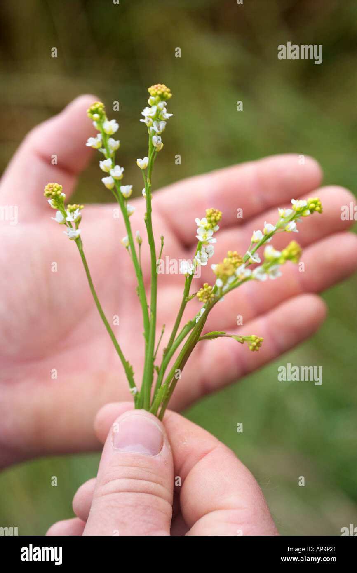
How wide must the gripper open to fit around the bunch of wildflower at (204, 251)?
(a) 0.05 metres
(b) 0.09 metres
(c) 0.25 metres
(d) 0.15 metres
b
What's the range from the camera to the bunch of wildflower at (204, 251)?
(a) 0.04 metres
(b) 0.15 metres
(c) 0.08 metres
b
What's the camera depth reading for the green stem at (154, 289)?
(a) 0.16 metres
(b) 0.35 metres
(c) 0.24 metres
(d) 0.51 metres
a
